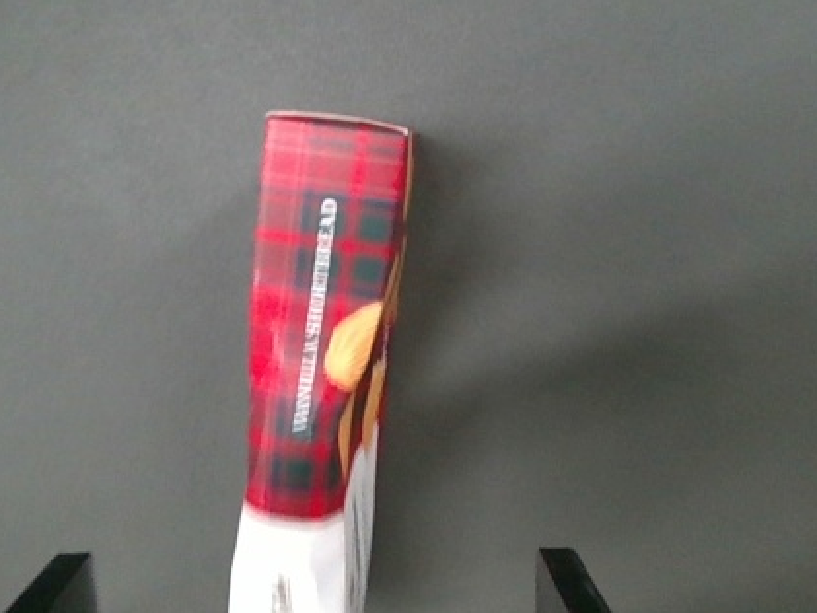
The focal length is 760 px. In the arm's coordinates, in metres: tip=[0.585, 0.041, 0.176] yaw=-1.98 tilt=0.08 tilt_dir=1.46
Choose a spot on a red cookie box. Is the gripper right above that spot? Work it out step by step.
Red cookie box: pixel (319, 481)
Going straight down, the gripper lands at: (341, 446)
Error right in the image: about -0.006 m
Error up in the image: about -0.011 m
Image right, in the arm's axes = (cos(yaw), sin(yaw)) = (cos(-1.98), sin(-1.98)) = (-0.398, -0.917)
Image up, in the arm's axes = (-sin(yaw), cos(yaw)) = (0.917, -0.398)
Move = error right * image right + error up * image up = -0.006 * (-0.398, -0.917) + (-0.011) * (0.917, -0.398) = (-0.008, 0.010) m
New position = tip + move = (0.585, 0.041) + (-0.008, 0.010) = (0.577, 0.051) m
Length of the move = sqrt((-0.008)^2 + 0.010^2) = 0.013 m
Lined up (within 0.02 m)? 0.013 < 0.02, so yes
